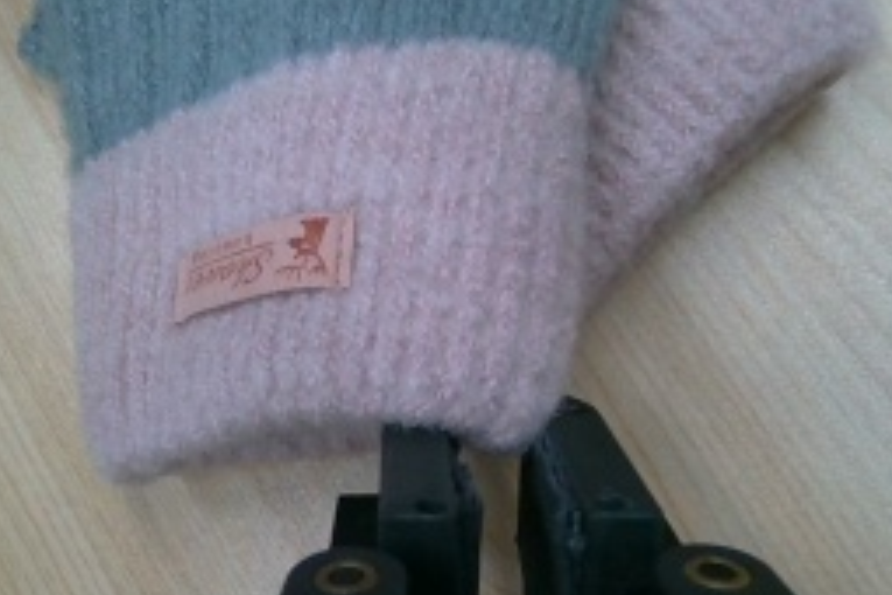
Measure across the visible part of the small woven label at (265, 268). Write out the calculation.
Actual size: about 1.1 cm
Edges: (256, 227), (271, 296)
Apparent size = sqrt((271 - 256)^2 + (296 - 227)^2) = 71 px
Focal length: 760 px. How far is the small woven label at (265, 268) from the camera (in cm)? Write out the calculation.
Depth = focal length * actual size / apparent size = 760 * 1.1 / 71 = 11.8 cm
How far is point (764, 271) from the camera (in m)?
0.12
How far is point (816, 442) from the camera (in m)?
0.11
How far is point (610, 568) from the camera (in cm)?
7.2
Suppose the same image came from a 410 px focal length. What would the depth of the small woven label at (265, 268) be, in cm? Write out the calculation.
Depth = focal length * actual size / apparent size = 410 * 1.1 / 71 = 6.4 cm
